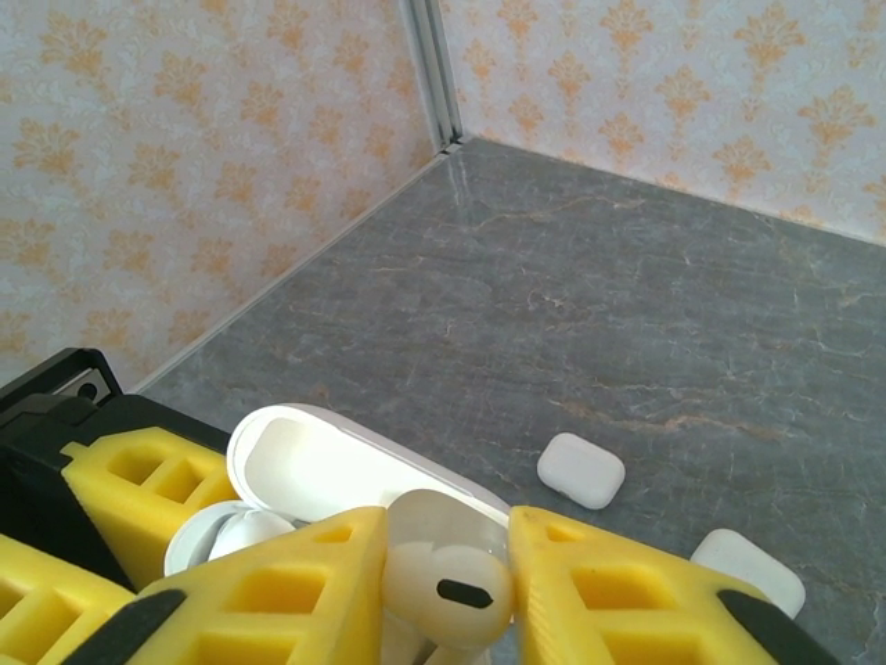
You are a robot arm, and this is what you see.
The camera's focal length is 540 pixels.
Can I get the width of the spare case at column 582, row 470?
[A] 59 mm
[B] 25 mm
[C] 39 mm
[A]

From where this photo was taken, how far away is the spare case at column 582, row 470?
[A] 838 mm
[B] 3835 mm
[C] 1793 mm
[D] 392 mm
[D]

